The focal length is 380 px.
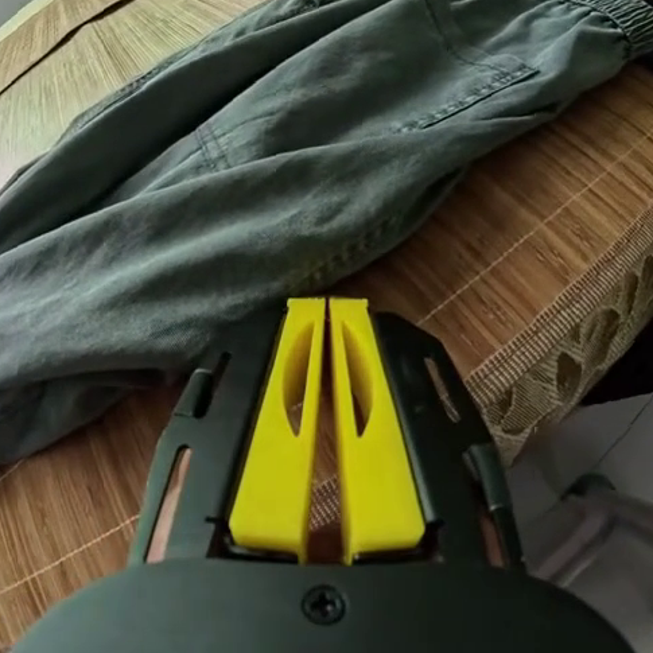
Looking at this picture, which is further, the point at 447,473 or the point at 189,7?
the point at 189,7

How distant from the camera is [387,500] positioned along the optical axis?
0.069 meters

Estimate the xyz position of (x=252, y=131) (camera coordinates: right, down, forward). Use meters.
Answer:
(-0.044, -0.116, 0.206)

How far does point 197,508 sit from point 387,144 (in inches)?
7.06

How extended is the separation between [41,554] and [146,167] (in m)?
0.269

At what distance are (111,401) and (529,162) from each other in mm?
285

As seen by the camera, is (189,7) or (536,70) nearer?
(536,70)

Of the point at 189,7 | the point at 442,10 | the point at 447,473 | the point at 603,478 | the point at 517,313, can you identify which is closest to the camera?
the point at 447,473

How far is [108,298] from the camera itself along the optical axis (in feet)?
0.565

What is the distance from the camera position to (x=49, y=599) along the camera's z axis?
160mm

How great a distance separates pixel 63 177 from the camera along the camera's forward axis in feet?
0.744

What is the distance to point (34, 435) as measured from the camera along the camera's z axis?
0.628 ft

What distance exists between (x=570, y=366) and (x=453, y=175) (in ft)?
0.406

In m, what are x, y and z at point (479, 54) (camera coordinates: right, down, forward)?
(0.112, -0.194, 0.217)

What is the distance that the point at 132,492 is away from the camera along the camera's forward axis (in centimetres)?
17.9

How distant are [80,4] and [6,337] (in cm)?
90.2

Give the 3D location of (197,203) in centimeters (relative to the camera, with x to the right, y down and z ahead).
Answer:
(-6.7, -6.3, 18.2)

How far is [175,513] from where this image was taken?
0.210 ft

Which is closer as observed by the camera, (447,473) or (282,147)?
(447,473)

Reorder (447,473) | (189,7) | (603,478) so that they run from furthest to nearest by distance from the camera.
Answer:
(603,478)
(189,7)
(447,473)

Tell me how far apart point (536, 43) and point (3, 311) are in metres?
0.414

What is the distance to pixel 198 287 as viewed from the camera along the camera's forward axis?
0.563ft

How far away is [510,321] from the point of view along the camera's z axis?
0.558 feet
